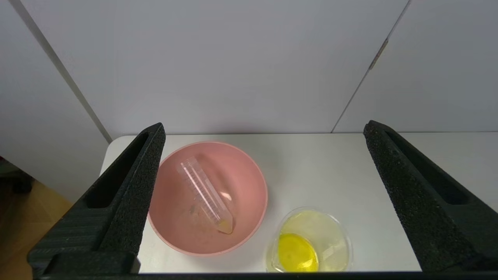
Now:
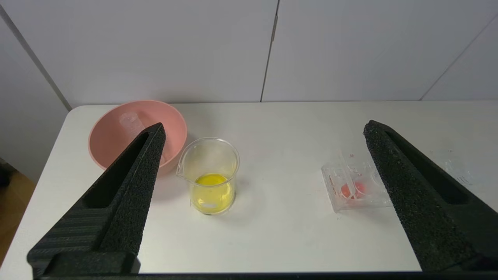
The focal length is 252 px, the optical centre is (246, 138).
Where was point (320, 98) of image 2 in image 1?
[403, 127]
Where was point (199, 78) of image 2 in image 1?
[268, 108]
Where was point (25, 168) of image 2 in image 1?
[51, 184]
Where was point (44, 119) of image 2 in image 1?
[78, 147]
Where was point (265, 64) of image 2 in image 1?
[352, 93]
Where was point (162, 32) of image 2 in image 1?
[236, 60]
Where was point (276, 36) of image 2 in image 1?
[378, 62]
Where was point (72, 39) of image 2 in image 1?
[122, 69]
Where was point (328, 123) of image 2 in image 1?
hidden
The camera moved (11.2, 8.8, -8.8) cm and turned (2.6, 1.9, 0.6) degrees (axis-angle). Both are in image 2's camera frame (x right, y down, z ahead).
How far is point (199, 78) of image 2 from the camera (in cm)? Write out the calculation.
Match in image 1: (268, 108)
Lens distortion: small
Corrected for the turn = (268, 108) rotated by (-2.6, -1.9, -0.6) degrees = (259, 119)
Shift in x = 259 - 199 = 60 px
Pixels from centre = 259 - 246 = 13 px
Depth = (focal length · move right - pixels from centre · move ahead) / shift = (252 · 11.2 - 13 · (-8.8)) / 60 = (2822.4 - (-114.4)) / 60 = 2936.8 / 60 = 48.9 cm
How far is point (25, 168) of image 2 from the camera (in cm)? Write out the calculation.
Match in image 1: (51, 184)
Lens distortion: small
Corrected for the turn = (51, 184) rotated by (-2.6, -1.9, -0.6) degrees = (36, 200)
Shift in y = 200 - 168 = 32 px
Pixels from centre = 200 - 138 = 62 px
Depth = (focal length · move down - pixels from centre · move ahead) / shift = (252 · 8.8 - 62 · (-8.8)) / 32 = (2217.6 - (-545.6)) / 32 = 2763.2 / 32 = 86.3 cm
